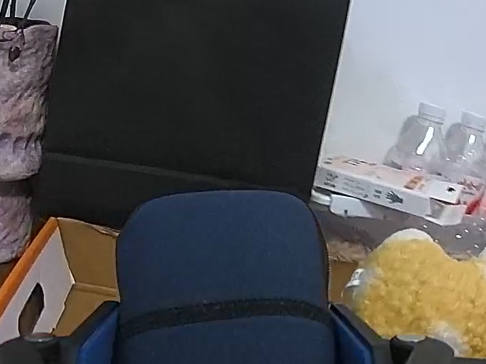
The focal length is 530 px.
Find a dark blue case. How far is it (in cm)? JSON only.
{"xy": [222, 313], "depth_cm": 12.8}
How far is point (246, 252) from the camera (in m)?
0.143
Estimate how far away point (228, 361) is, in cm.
11.9
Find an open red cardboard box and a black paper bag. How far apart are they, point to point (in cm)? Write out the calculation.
Open red cardboard box: at (16, 319), depth ≈ 34.2 cm
Black paper bag: at (195, 80), depth ≈ 46.7 cm
Offset in the image plane ≈ 22.3 cm
Depth offset = 46.7 - 34.2 = 12.5 cm
Total distance = √(offset in the image plane² + depth offset²) = √(22.3² + 12.5²) = 25.6 cm
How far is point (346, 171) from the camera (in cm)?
51.7
